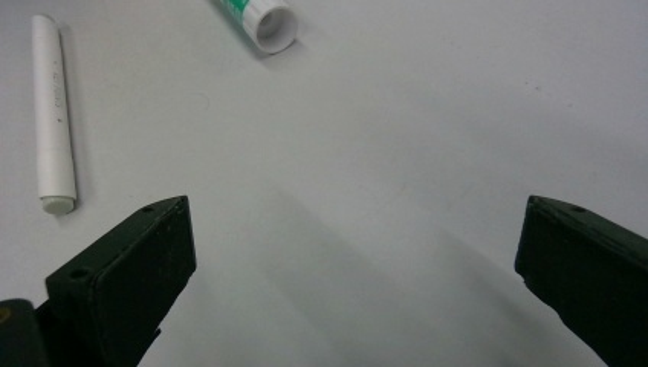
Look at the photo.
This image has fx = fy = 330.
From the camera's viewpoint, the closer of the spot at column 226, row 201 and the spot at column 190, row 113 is the spot at column 226, row 201.
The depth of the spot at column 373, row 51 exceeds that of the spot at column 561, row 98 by 0.03 m.
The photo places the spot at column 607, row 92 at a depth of 0.15 m.
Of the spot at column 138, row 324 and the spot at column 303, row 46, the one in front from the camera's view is the spot at column 138, row 324.
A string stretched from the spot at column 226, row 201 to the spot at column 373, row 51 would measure 0.11 m.
